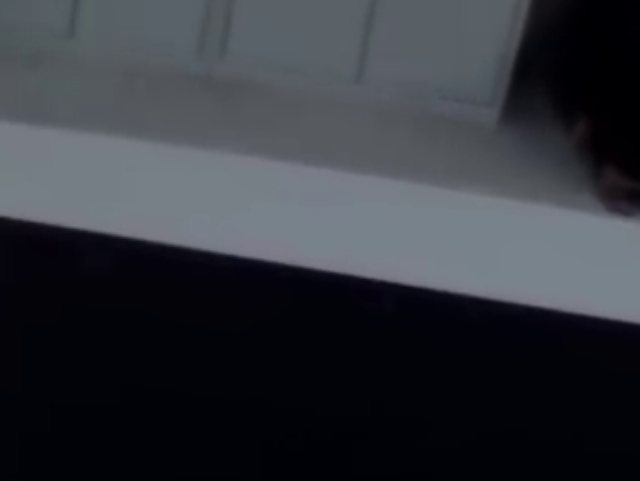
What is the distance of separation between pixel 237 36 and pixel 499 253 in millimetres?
2666

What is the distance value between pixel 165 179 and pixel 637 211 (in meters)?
2.406

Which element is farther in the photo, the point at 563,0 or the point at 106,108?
the point at 563,0

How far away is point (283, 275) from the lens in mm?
888

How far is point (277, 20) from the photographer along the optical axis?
3535 mm

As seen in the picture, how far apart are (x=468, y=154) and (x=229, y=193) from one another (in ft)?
7.819

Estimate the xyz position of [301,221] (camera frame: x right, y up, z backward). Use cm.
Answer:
(-1.8, 1.7, -101.6)

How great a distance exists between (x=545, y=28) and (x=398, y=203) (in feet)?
10.131

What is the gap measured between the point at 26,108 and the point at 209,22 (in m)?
0.733

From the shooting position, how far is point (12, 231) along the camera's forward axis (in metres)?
0.871

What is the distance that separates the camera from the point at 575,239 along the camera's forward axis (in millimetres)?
1091

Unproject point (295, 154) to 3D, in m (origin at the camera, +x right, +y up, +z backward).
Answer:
(-0.072, 0.247, -3.132)

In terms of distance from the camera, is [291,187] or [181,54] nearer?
[291,187]

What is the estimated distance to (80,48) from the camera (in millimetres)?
3599

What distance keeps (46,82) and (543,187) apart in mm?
1584

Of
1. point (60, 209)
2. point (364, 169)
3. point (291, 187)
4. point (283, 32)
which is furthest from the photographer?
point (283, 32)

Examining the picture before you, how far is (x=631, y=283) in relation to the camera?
3.346 ft

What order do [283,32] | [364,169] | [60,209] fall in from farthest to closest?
1. [283,32]
2. [364,169]
3. [60,209]

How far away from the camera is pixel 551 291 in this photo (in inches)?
38.26

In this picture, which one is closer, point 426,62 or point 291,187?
point 291,187

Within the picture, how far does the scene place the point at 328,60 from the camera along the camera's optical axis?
11.777 feet

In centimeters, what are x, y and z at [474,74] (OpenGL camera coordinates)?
(50.5, 55.4, -358.5)

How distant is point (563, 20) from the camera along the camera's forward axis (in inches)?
156.51
